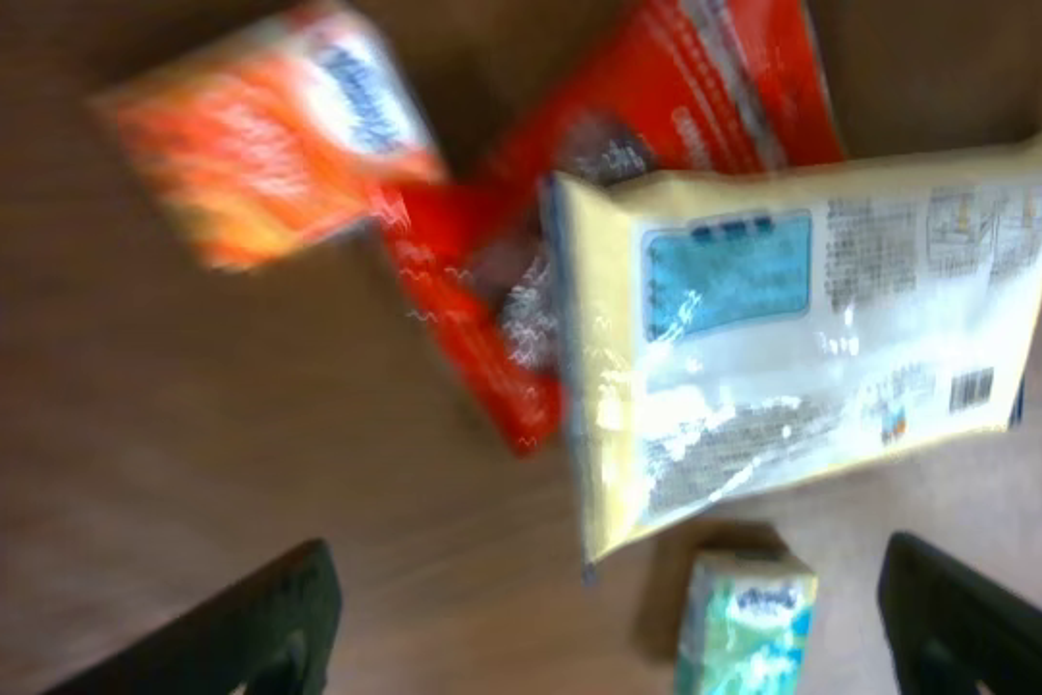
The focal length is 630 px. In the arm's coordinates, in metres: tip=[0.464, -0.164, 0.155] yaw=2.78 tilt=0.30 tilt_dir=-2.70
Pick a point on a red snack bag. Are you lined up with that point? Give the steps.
Red snack bag: at (695, 95)
Where the gripper would land: (532, 356)
Gap right in the picture ≈ 0.053 m
Gap up in the picture ≈ 0.086 m
Picture right, in the arm's axes = (cos(yaw), sin(yaw)) = (cos(2.78), sin(2.78)) = (-0.935, 0.354)
Picture up, in the arm's axes = (-sin(yaw), cos(yaw)) = (-0.354, -0.935)
Move = gap right × picture right + gap up × picture up = 0.053 × (-0.935, 0.354) + 0.086 × (-0.354, -0.935) = (-0.080, -0.062) m
Target = tip + move = (0.464, -0.164) + (-0.080, -0.062) = (0.384, -0.226) m
Length of the move = √((-0.080)² + (-0.062)²) = 0.101 m
Lined up (within 0.02 m)? 0.101 ≥ 0.02, so no
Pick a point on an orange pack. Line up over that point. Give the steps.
Orange pack: at (261, 128)
Where the gripper would land: (532, 356)
Gap right in the picture ≈ -0.080 m
Gap up in the picture ≈ 0.073 m
Picture right, in the arm's axes = (cos(yaw), sin(yaw)) = (cos(2.78), sin(2.78)) = (-0.935, 0.354)
Picture up, in the arm's axes = (-sin(yaw), cos(yaw)) = (-0.354, -0.935)
Move = gap right × picture right + gap up × picture up = -0.080 × (-0.935, 0.354) + 0.073 × (-0.354, -0.935) = (0.049, -0.097) m
Target = tip + move = (0.464, -0.164) + (0.049, -0.097) = (0.513, -0.261) m
Length of the move = √(0.049² + (-0.097)²) = 0.109 m
Already lined up (within 0.02 m)? 0.109 ≥ 0.02, so no
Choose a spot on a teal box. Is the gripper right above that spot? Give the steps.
Teal box: at (751, 605)
Where the gripper would land: (532, 356)
Gap right in the picture ≈ 0.094 m
Gap up in the picture ≈ -0.118 m
Picture right, in the arm's axes = (cos(yaw), sin(yaw)) = (cos(2.78), sin(2.78)) = (-0.935, 0.354)
Picture up, in the arm's axes = (-sin(yaw), cos(yaw)) = (-0.354, -0.935)
Move = gap right × picture right + gap up × picture up = 0.094 × (-0.935, 0.354) + (-0.118) × (-0.354, -0.935) = (-0.046, 0.144) m
Target = tip + move = (0.464, -0.164) + (-0.046, 0.144) = (0.418, -0.020) m
Length of the move = √((-0.046)² + 0.144²) = 0.151 m
Lined up (within 0.02 m)? 0.151 ≥ 0.02, so no
